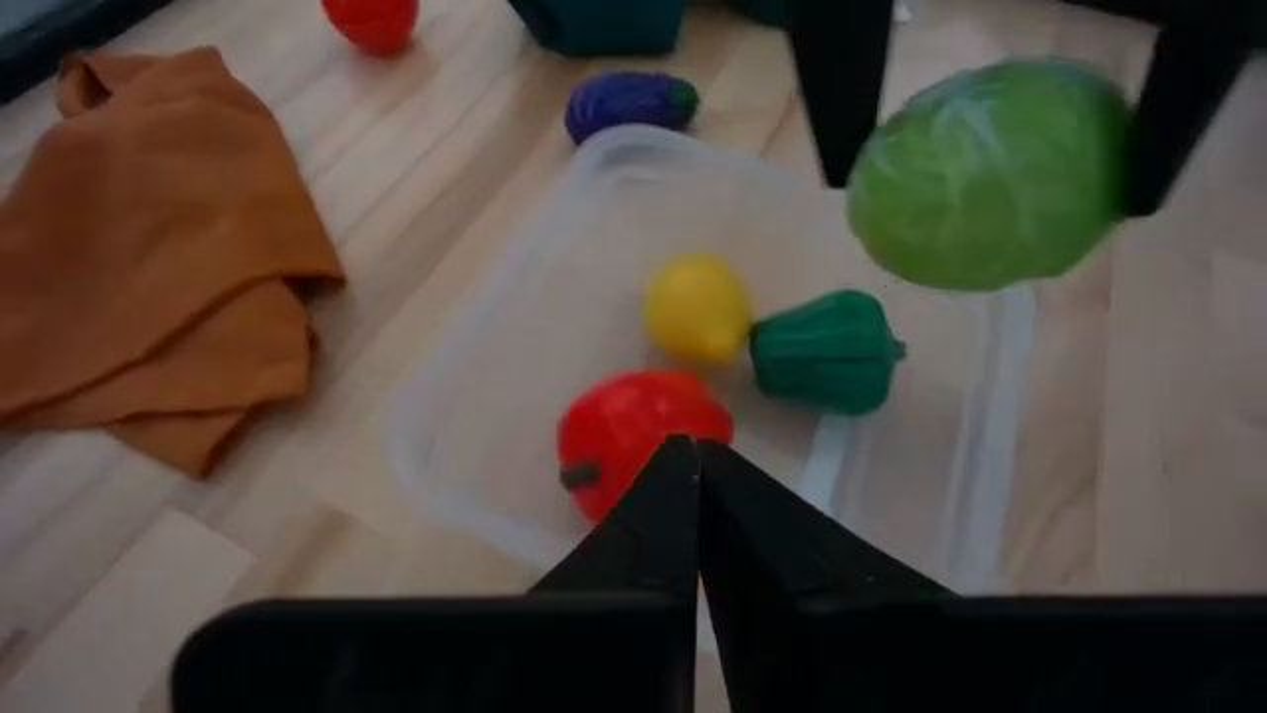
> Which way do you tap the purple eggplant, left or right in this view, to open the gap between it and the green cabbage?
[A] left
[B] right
A
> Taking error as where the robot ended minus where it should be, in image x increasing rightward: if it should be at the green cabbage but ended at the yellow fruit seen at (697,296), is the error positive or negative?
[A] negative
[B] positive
A
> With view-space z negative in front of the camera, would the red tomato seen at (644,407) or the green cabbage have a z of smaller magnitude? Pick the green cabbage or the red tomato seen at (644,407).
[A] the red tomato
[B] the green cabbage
B
